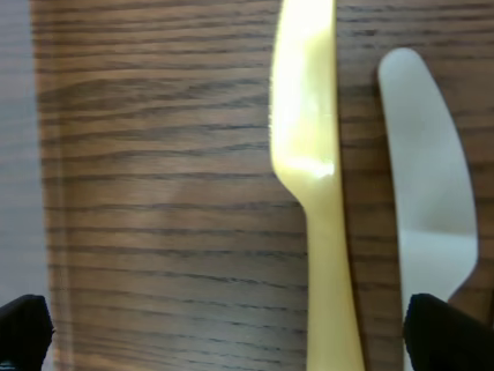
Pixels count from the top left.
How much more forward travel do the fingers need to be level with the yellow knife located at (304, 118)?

4.8 centimeters

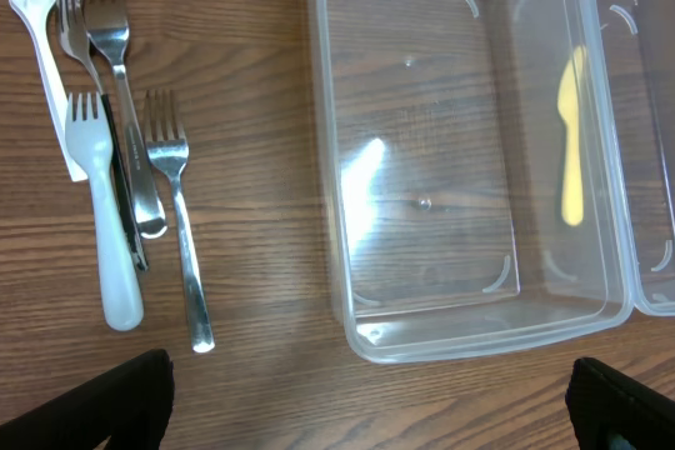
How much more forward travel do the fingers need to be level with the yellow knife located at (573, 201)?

20.3 centimeters

